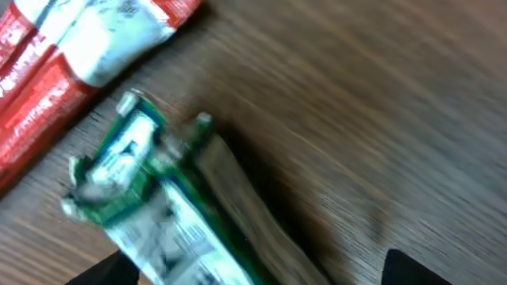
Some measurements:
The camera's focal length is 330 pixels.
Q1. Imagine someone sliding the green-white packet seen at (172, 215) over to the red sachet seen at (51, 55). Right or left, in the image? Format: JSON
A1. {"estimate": "left"}

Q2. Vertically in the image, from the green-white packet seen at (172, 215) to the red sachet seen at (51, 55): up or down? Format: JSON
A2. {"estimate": "up"}

